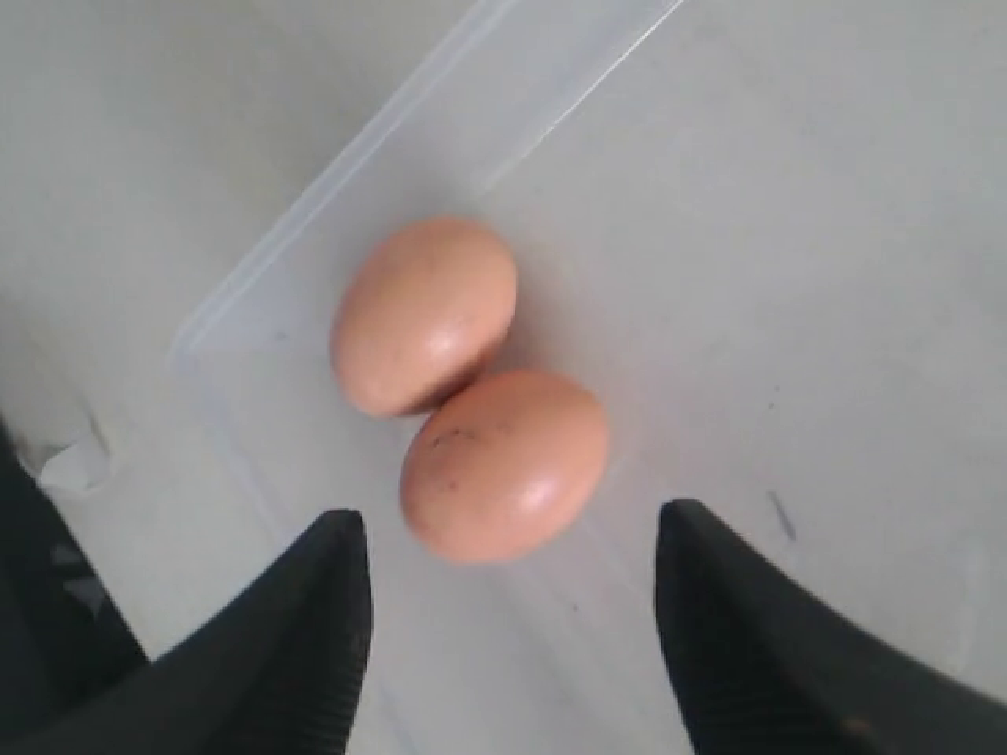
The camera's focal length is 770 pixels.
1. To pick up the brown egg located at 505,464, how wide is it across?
~5.2 centimetres
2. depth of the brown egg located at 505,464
~17.3 centimetres
